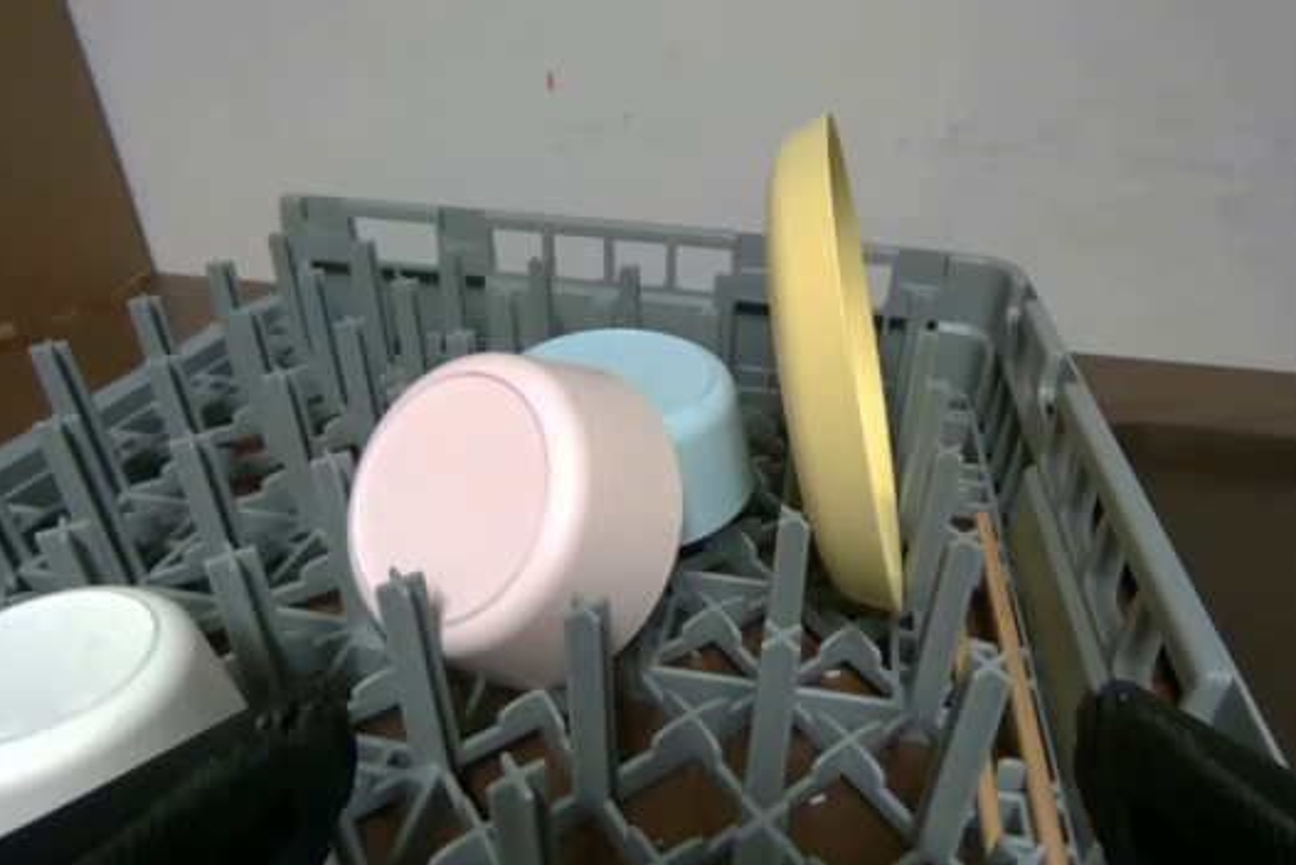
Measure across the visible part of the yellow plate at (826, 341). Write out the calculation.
True size ~ 15.2 cm
Edge pixels: (795, 133), (862, 601)
Apparent size = sqrt((862 - 795)**2 + (601 - 133)**2) = 473 px
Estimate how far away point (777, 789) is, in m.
0.25
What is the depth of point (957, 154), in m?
0.55
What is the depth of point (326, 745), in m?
0.09
